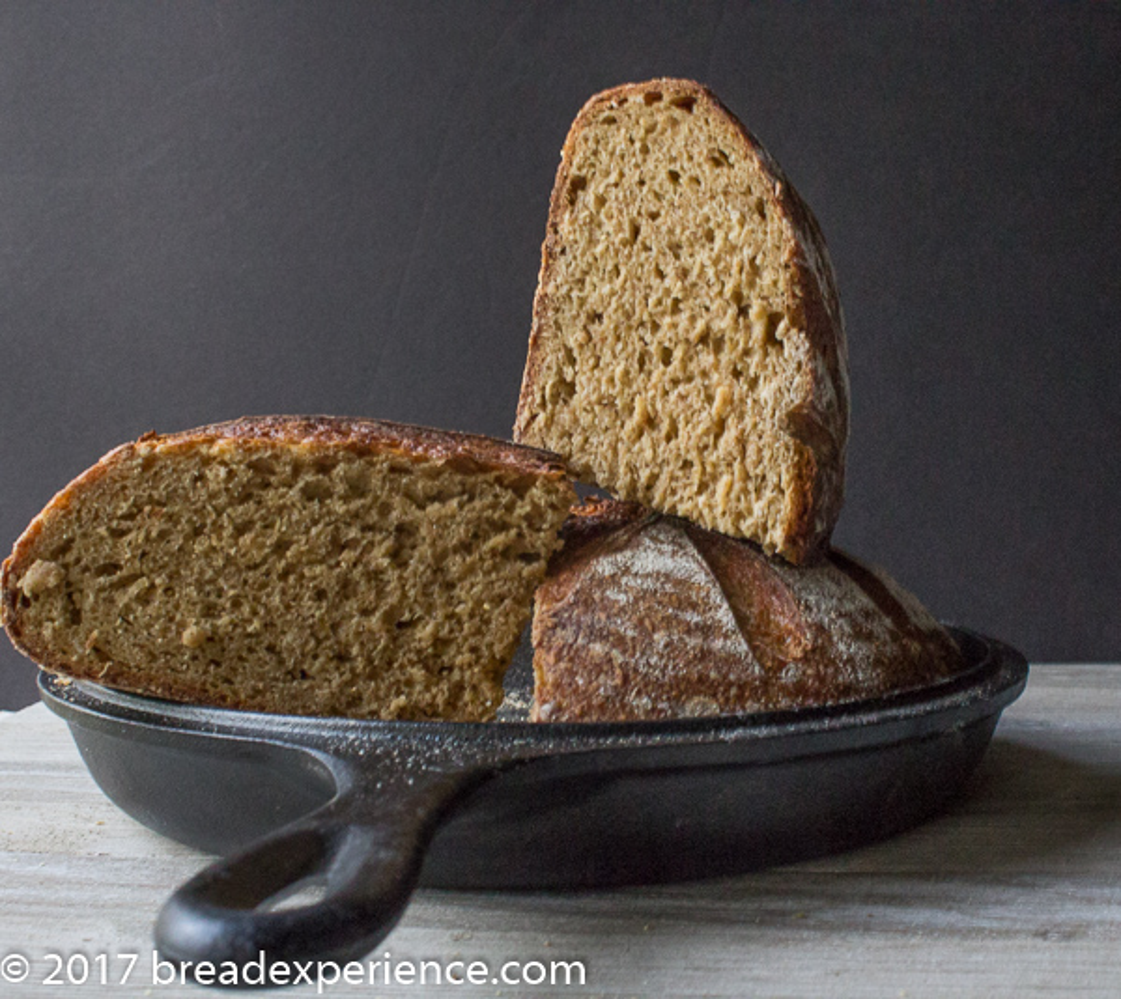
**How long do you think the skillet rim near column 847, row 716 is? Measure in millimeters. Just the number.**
248

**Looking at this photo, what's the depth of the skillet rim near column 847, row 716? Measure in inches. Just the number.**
17.7

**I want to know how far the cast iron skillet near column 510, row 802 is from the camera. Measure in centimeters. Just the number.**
42.8

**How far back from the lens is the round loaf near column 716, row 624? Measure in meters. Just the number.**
0.493

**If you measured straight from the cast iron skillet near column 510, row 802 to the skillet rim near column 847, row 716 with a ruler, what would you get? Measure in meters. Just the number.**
0.090

